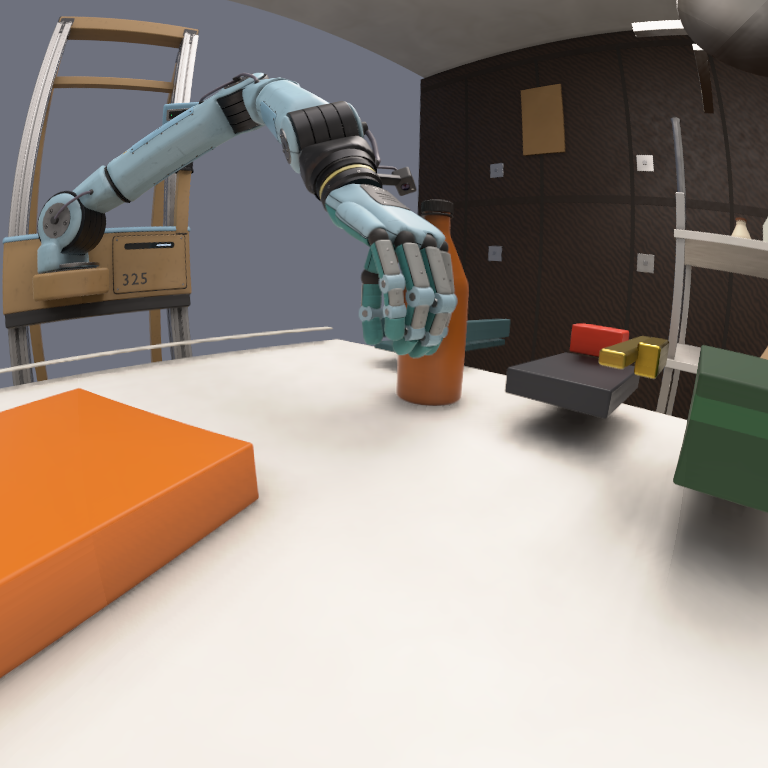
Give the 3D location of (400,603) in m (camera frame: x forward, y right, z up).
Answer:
(0.135, 0.006, -0.085)

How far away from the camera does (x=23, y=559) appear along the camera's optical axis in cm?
8.1

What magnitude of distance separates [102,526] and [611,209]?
2904mm

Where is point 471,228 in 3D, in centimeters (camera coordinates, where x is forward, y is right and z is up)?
(301.3, 72.8, 129.4)

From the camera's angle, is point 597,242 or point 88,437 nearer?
point 88,437

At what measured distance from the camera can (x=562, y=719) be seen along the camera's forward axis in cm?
7.8

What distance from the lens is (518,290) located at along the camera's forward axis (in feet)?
9.240

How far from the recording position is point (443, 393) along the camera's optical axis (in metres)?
0.372

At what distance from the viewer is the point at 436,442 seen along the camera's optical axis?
0.957 feet

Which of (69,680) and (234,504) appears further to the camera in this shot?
(234,504)

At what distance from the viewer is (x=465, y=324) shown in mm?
371

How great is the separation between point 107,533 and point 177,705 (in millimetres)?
68

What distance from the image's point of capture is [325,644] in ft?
0.371

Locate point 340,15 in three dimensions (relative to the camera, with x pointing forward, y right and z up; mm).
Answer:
(1968, -324, 2745)

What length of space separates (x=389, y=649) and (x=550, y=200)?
9.890 ft

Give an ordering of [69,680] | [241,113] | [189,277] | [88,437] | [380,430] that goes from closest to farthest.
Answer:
[69,680] → [88,437] → [380,430] → [241,113] → [189,277]

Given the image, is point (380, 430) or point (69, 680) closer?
point (69, 680)

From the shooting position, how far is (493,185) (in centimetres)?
277.6

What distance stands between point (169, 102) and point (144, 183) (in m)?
0.613

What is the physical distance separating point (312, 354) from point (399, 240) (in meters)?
0.369

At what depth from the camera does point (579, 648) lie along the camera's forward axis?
0.345ft

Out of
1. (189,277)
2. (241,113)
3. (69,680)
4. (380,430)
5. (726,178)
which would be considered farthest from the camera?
(726,178)

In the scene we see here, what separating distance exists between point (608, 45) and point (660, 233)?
5.026ft
